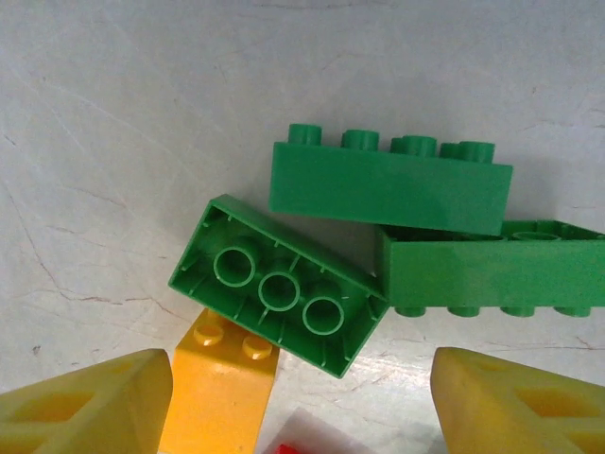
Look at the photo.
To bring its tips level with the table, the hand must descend 4.8 centimeters.
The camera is 13.1 centimeters above the table.
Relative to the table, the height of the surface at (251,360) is 2.8 centimeters.
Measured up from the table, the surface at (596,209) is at 0.0 centimeters.
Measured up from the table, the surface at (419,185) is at 3.1 centimeters.
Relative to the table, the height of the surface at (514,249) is 3.2 centimeters.
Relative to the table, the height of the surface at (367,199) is 3.1 centimeters.
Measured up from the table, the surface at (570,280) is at 3.2 centimeters.
